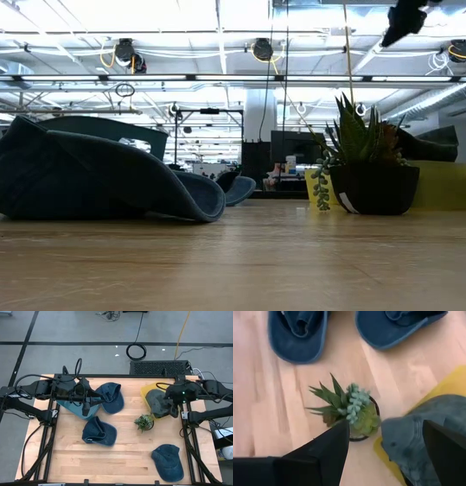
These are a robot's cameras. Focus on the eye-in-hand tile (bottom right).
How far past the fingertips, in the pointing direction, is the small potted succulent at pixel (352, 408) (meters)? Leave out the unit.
0.151
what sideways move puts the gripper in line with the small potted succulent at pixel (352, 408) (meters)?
left 0.041
